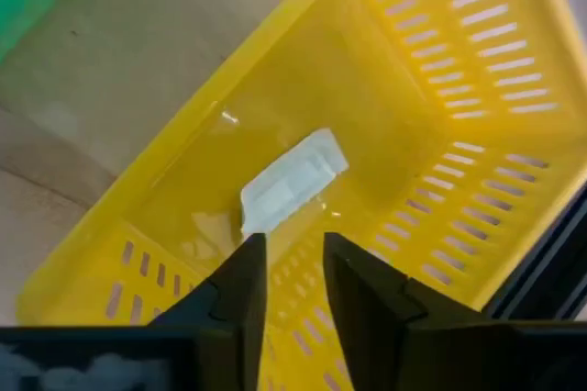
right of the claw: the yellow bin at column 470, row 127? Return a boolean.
true
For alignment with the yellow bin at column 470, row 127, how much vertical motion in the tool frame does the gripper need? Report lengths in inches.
Shift 1 inch up to line up.
